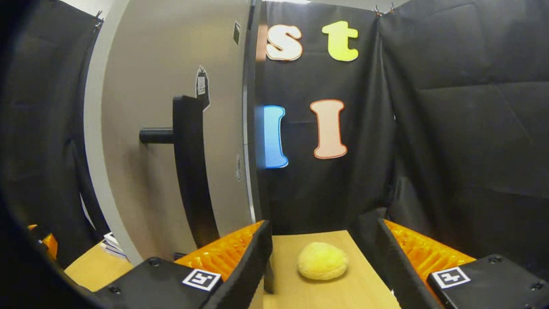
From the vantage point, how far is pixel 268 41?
2.814 ft

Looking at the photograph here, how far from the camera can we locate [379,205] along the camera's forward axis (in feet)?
2.90

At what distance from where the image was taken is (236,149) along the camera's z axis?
0.36m

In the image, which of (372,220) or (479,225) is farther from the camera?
(372,220)

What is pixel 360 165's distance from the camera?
0.92m

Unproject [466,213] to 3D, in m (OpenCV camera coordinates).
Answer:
(0.595, 0.246, 0.465)

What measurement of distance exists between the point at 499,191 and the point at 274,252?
0.78 metres

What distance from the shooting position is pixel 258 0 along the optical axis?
1.136 feet

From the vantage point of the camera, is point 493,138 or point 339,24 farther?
point 339,24

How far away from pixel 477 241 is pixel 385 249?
26.81 inches

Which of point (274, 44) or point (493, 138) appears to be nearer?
point (493, 138)

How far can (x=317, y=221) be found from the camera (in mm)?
946

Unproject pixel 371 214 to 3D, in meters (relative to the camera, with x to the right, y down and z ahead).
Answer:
(0.432, 0.328, 0.900)

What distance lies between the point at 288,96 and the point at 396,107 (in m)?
0.48

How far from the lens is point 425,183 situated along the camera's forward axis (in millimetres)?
671

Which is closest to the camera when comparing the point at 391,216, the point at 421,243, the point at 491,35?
the point at 421,243

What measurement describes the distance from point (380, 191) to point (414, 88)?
1.755ft

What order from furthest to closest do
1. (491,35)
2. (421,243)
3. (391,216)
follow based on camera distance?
1. (391,216)
2. (491,35)
3. (421,243)

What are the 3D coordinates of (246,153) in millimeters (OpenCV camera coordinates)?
(-54, -2, 406)

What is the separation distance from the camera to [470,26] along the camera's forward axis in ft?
1.16

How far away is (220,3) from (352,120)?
0.81 meters

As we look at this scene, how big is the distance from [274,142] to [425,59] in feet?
2.34

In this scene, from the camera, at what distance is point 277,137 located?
0.87 m
